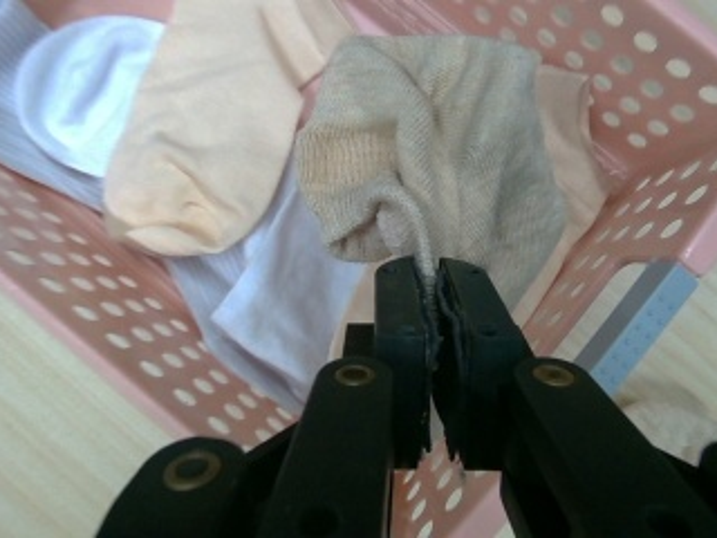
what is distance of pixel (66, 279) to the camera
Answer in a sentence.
The estimated depth of pixel (66, 279) from the camera is 0.183 meters.
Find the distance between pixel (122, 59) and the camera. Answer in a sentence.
Pixel (122, 59) appears at a camera distance of 0.237 meters.
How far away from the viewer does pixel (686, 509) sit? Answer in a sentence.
The range from the camera to pixel (686, 509) is 0.047 meters.
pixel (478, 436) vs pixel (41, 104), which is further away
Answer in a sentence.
Of pixel (478, 436) and pixel (41, 104), the one sitting further away is pixel (41, 104).
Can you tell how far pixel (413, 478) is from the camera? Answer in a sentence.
From the lens, pixel (413, 478) is about 0.203 meters away.
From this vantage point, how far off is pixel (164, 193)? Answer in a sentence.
The range from the camera to pixel (164, 193) is 0.217 meters.
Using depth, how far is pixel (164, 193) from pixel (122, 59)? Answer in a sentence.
Between pixel (164, 193) and pixel (122, 59), the distance is 0.075 meters.
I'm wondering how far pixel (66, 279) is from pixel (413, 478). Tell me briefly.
Straight-line distance, pixel (413, 478) to pixel (66, 279): 0.156 meters.
